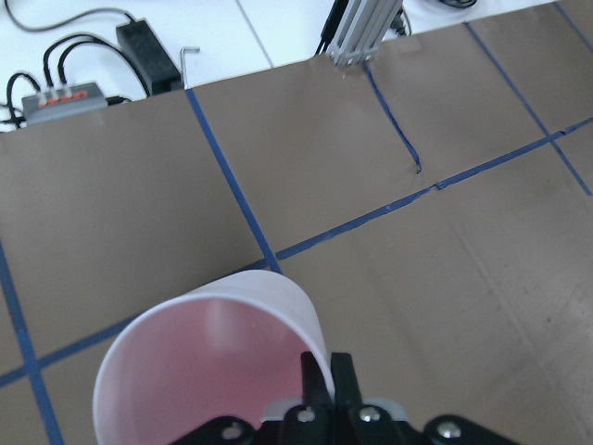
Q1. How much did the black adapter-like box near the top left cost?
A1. I can't tell its price from the photo.

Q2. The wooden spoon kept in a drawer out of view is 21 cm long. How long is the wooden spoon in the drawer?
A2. 21 cm

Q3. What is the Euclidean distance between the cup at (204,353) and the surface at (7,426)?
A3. 10.6 inches

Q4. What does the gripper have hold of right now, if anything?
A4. A pink cup, by its rim

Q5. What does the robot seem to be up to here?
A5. Picking up or moving a cup

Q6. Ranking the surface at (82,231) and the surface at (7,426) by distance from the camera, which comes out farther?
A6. the surface at (82,231)

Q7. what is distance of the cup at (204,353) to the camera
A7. 8.1 inches

